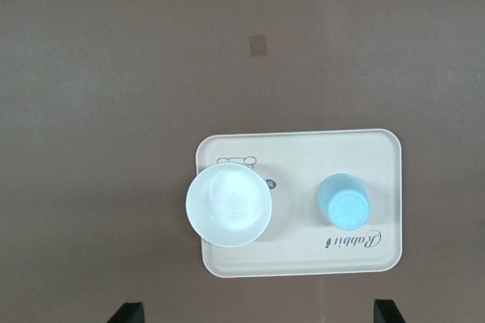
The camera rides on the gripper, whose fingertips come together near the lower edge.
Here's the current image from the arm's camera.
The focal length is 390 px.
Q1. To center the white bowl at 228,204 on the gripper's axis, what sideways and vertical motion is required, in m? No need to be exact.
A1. left by 0.08 m; down by 0.04 m

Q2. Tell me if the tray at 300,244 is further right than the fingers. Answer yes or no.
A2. yes

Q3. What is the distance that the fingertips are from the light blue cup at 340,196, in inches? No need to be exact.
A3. 13 in

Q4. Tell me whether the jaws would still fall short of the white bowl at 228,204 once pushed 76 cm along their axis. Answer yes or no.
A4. no

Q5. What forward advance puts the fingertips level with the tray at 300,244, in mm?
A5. 427 mm

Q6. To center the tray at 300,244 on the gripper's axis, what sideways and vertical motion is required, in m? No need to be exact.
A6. right by 0.03 m; down by 0.10 m

